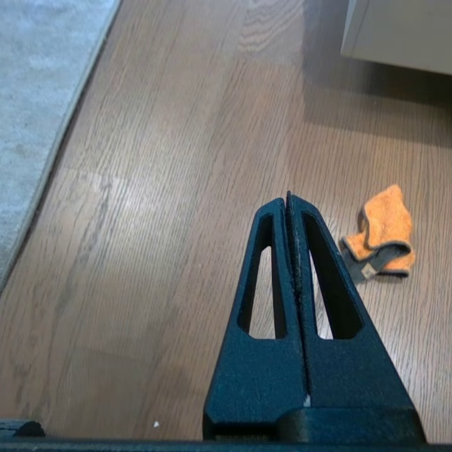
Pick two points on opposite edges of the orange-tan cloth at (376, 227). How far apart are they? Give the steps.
Actual size ≈ 13.4 cm
Endpoints: (374, 196), (381, 272)
Size in the image = √((381 - 374)² + (272 - 196)²) = 76 px
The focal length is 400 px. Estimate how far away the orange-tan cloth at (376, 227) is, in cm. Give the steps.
Distance from the camera = focal length × actual size / size in the image = 400 × 13.4 / 76 = 70.5 cm
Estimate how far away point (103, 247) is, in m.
0.702
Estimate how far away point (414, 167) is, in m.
0.762
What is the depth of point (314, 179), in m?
0.750
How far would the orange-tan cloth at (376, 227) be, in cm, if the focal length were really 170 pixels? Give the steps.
Distance from the camera = focal length × actual size / size in the image = 170 × 13.4 / 76 = 30.0 cm
